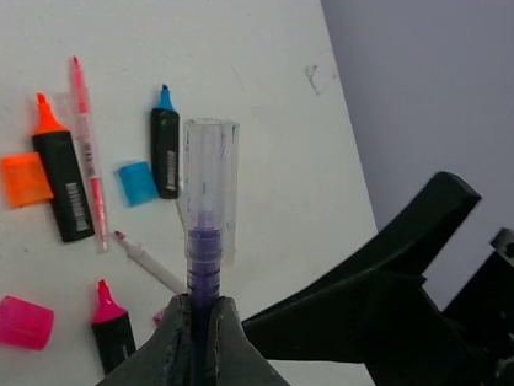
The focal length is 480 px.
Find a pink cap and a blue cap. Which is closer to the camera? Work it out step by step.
Pink cap: pixel (25, 323), depth ≈ 27.9 cm
Blue cap: pixel (137, 178), depth ≈ 36.7 cm
Depths: 27.9 < 36.7
Closer to the camera: pink cap
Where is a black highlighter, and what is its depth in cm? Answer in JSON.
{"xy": [164, 118], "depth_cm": 39.6}
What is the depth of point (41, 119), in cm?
31.7
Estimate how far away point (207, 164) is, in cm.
13.1
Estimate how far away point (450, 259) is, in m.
0.715
